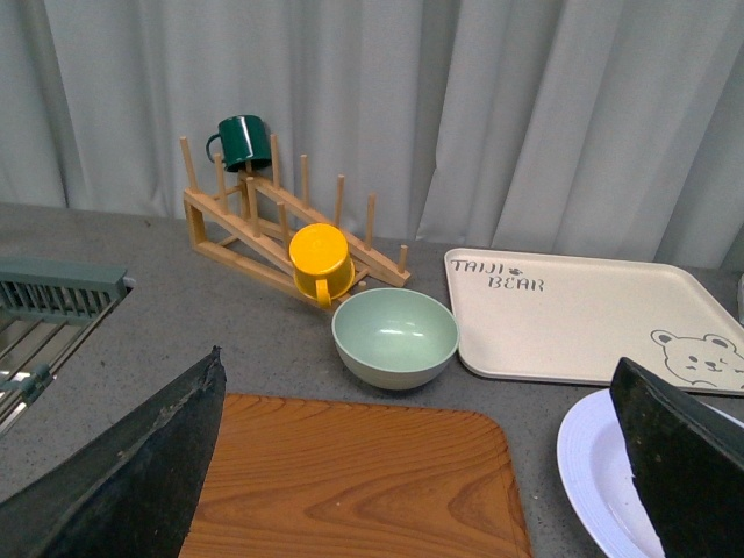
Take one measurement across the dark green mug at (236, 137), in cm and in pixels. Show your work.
Real size ~ 7.8 cm
Endpoints: (235, 117), (240, 170)
Apparent size = sqrt((240 - 235)**2 + (170 - 117)**2) = 53 px
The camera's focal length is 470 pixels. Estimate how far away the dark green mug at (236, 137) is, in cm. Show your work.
Distance from the camera = focal length * real size / apparent size = 470 * 7.8 / 53 = 69.2 cm
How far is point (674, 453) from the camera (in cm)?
8.0
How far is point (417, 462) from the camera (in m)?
0.410
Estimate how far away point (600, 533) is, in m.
0.342
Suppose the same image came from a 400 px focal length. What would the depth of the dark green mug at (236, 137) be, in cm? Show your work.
Distance from the camera = focal length * real size / apparent size = 400 * 7.8 / 53 = 58.9 cm
